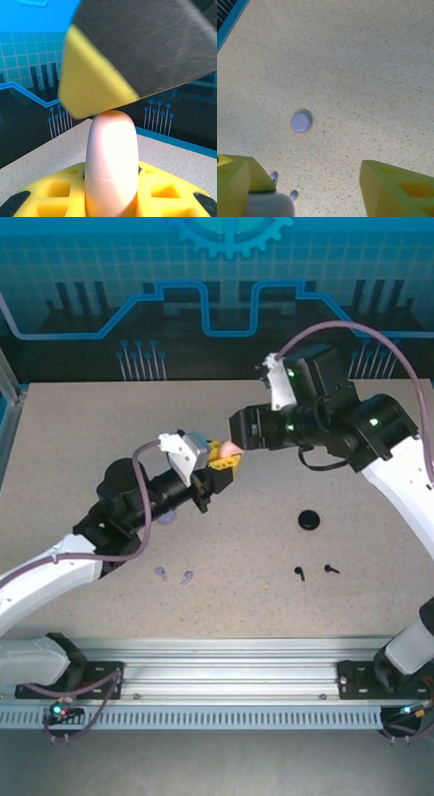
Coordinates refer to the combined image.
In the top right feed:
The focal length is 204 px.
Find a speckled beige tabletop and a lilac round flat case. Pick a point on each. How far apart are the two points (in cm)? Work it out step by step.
Speckled beige tabletop: pixel (368, 46), depth: about 48.8 cm
Lilac round flat case: pixel (301, 122), depth: about 46.3 cm
Offset across the image: about 24.1 cm
Depth offset = 48.8 - 46.3 = 2.5 cm
Distance = sqrt(offset across the image^2 + depth offset^2) = sqrt(24.1^2 + 2.5^2) = 24.2 cm
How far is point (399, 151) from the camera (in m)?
0.39
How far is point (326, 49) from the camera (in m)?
0.53
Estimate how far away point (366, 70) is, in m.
0.47
